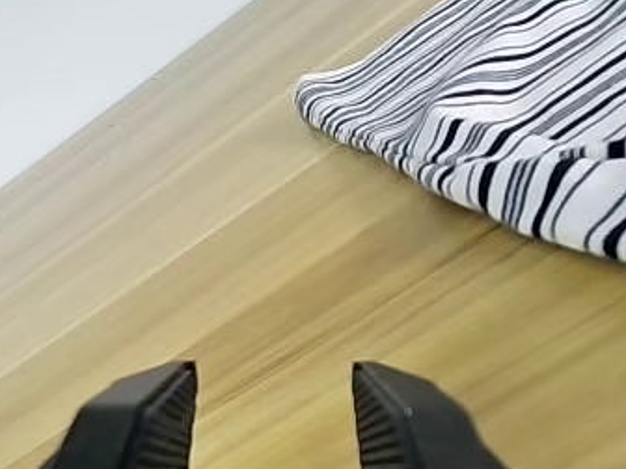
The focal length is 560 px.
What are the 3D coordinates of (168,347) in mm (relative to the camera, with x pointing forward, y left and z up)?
(213, 57, -44)

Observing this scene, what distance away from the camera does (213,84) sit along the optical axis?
0.460m

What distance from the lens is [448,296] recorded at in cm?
16.4

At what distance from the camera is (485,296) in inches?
6.21

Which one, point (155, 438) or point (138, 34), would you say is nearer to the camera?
point (155, 438)

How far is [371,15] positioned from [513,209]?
0.252 m

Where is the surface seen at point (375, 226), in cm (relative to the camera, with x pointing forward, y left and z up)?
(21.0, -2.2, 0.3)

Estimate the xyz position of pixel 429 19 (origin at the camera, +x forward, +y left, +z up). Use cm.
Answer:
(32.9, -6.1, 11.3)

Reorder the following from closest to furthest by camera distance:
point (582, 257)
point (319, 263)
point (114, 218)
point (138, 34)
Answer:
point (582, 257), point (319, 263), point (114, 218), point (138, 34)

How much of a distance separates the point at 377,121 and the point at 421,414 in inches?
7.99

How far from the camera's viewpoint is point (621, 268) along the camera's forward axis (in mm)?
145

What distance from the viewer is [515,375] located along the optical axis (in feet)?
0.444

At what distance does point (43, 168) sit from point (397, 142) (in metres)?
0.421

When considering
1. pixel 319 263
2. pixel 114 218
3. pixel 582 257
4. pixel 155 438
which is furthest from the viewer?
pixel 114 218

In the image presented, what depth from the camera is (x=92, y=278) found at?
0.301 m

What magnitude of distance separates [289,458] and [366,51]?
10.18 inches

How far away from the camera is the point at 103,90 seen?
566 millimetres

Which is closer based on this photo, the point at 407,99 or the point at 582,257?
the point at 582,257

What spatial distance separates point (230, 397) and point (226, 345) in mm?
26

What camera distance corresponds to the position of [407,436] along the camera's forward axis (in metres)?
0.069

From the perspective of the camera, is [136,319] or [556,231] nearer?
[556,231]

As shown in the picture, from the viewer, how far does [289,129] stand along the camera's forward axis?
32.5 cm
